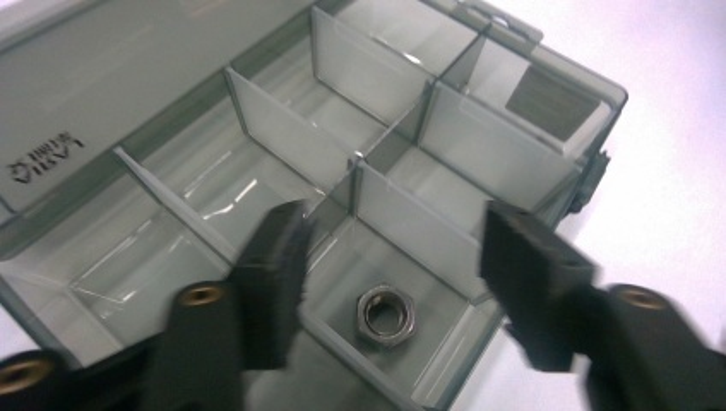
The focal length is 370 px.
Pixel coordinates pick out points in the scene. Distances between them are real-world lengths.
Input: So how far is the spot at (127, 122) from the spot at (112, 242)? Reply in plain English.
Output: Looks like 6.1 cm.
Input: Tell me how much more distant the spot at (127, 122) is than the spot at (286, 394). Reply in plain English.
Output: About 4.4 cm further away.
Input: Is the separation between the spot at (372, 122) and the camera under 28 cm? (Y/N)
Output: Y.
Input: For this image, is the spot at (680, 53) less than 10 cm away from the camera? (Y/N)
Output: N.
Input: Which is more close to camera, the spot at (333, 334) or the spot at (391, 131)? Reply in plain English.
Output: the spot at (333, 334)
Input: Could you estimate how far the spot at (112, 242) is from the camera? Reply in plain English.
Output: The camera is 15.0 cm from the spot at (112, 242).
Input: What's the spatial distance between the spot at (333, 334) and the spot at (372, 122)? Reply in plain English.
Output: Approximately 12.1 cm.
